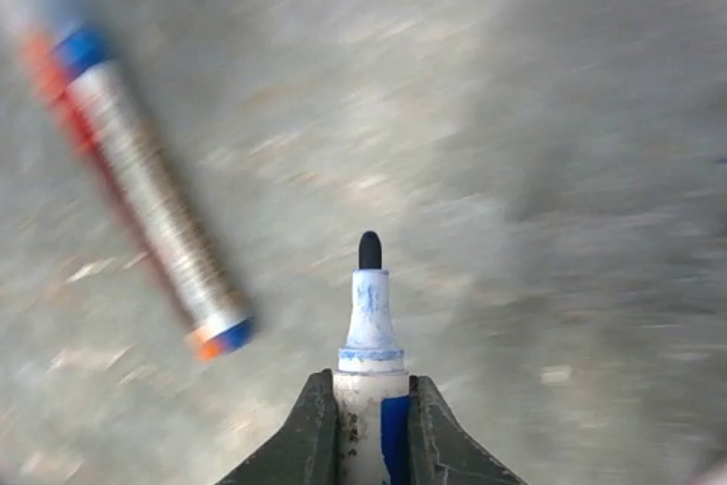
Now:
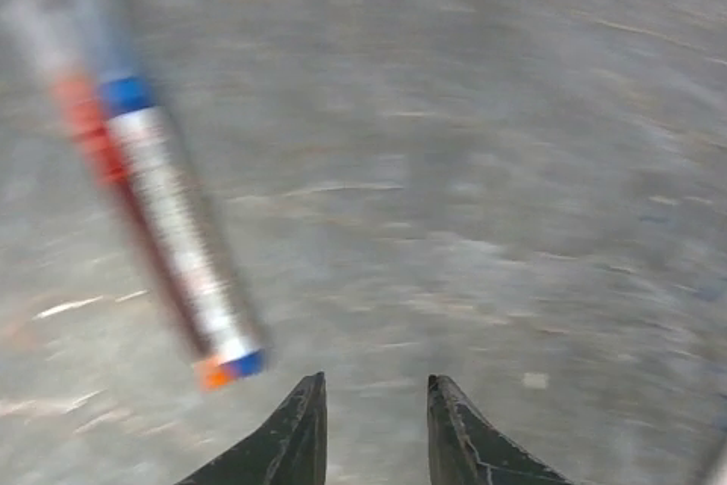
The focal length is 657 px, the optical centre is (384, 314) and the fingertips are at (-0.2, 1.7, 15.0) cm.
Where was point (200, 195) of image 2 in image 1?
[163, 157]
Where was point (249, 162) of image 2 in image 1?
[209, 115]
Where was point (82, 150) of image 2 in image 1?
[57, 119]
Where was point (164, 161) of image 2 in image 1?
[121, 124]
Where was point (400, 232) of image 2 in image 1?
[379, 191]
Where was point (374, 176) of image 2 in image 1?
[343, 124]
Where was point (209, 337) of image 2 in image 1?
[191, 312]
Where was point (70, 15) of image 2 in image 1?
out of view
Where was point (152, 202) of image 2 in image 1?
[120, 171]
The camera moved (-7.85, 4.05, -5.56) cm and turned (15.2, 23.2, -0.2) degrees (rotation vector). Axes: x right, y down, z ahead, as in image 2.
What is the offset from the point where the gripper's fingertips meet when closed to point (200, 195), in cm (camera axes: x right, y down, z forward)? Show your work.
Match in image 1: (163, 157)
Lens distortion: small
With the camera's turn undone = (163, 157) rotated by (-15.2, -23.2, 0.2) degrees = (-189, 318)
Shift in x = -189 − 200 = -389 px
Pixels from centre = -189 − 384 = -573 px
Depth = (focal length × move right − pixels from centre × move ahead) / shift = (657 × (-7.85) − (-573) × (-5.56)) / (-389) = (-5157.45 − 3185.88) / (-389) = -8343.33 / (-389) = 21.4 cm
Right of the camera = (x − centre x) × depth / focal length = (200 − 384) × 21.4 / 657 = -6.0 cm
Down from the camera = (y − centre y) × depth / focal length = (195 − 314) × 21.4 / 657 = -3.9 cm
From the fingertips = (right, down, depth) − fingertips = (-6.0, -3.9, 21.4) − (-0.2, 1.7, 15.0) = (-5.8, -5.6, 6.4) cm
Is that point where the fingertips would close? no
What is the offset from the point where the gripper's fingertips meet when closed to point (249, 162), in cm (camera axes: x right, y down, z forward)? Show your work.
Match in image 1: (209, 115)
Lens distortion: small
With the camera's turn undone = (209, 115) rotated by (-15.2, -23.2, 0.2) degrees = (-113, 273)
Shift in x = -113 − 249 = -362 px
Pixels from centre = -113 − 384 = -497 px
Depth = (focal length × move right − pixels from centre × move ahead) / shift = (657 × (-7.85) − (-497) × (-5.56)) / (-362) = (-5157.45 − 2763.32) / (-362) = -7920.77 / (-362) = 21.9 cm
Right of the camera = (x − centre x) × depth / focal length = (249 − 384) × 21.9 / 657 = -4.5 cm
Down from the camera = (y − centre y) × depth / focal length = (162 − 314) × 21.9 / 657 = -5.1 cm
From the fingertips = (right, down, depth) − fingertips = (-4.5, -5.1, 21.9) − (-0.2, 1.7, 15.0) = (-4.3, -6.8, 6.9) cm
Is that point where the fingertips would close? no
